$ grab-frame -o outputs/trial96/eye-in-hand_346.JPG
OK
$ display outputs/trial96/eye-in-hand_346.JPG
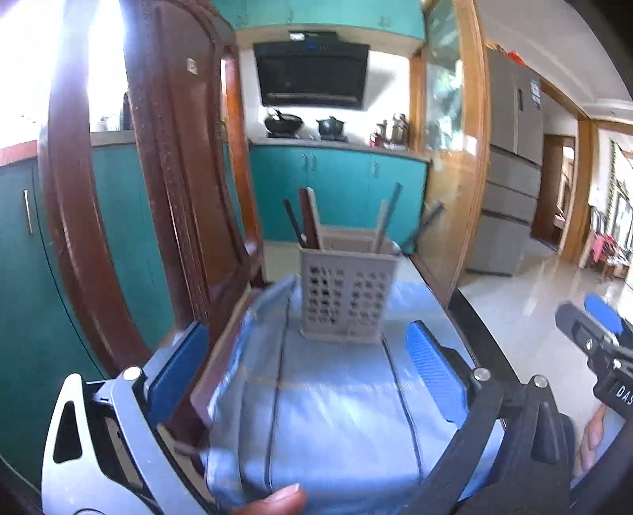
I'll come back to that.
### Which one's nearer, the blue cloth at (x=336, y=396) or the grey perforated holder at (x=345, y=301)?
the blue cloth

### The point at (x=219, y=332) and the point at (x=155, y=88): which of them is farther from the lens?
the point at (x=219, y=332)

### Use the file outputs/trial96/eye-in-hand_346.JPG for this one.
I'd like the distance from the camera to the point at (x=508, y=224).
136.1 centimetres

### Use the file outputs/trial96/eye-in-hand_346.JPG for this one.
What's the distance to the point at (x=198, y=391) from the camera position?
24.1 centimetres

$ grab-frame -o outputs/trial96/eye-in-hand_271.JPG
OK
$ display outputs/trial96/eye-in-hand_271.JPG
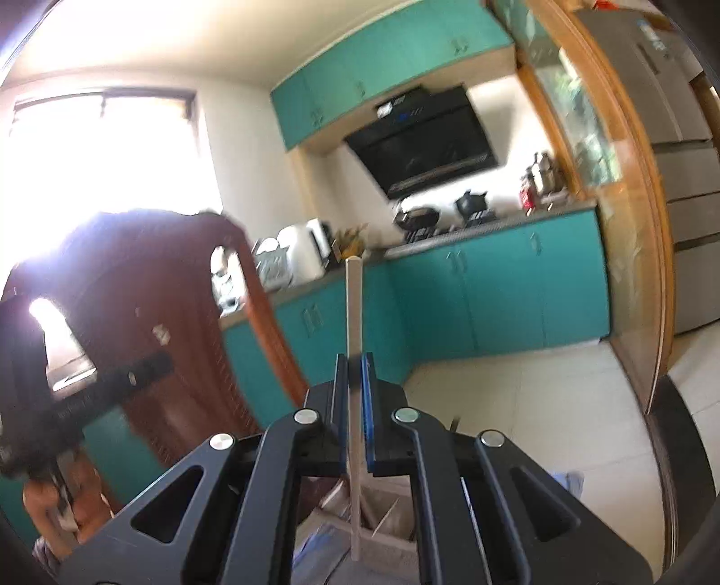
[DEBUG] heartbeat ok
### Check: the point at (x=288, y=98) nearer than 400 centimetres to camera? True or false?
true

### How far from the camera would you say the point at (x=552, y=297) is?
119.6 centimetres

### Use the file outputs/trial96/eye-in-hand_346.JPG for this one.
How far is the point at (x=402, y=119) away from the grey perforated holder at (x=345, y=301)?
192.4 centimetres

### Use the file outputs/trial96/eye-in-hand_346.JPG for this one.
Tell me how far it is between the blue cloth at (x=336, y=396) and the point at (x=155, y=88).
41.1 centimetres

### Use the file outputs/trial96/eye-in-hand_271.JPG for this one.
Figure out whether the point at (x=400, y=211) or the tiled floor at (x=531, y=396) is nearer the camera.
the tiled floor at (x=531, y=396)

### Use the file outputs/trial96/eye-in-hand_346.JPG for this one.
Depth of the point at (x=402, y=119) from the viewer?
166.1 centimetres

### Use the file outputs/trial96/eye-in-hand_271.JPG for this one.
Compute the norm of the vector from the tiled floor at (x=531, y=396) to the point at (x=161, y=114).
258.2 centimetres

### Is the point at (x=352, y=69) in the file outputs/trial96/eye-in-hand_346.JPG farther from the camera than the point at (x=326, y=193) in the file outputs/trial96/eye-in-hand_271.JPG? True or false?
false

